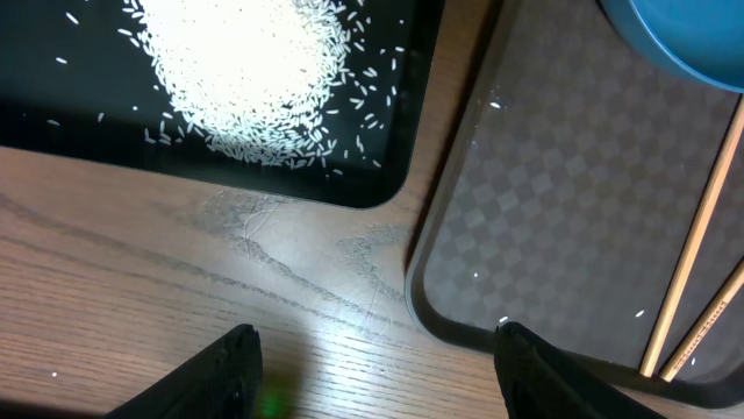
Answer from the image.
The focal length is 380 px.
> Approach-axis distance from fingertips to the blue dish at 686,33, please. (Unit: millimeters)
About 188 mm
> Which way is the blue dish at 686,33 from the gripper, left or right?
Right
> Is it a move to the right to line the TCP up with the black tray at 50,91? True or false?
False
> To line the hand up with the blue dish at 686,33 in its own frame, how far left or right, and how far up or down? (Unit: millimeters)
Right by 195 mm and up by 69 mm
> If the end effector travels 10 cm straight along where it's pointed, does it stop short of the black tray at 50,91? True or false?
True
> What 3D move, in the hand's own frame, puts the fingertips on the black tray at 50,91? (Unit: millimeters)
Left by 188 mm, up by 39 mm and forward by 154 mm
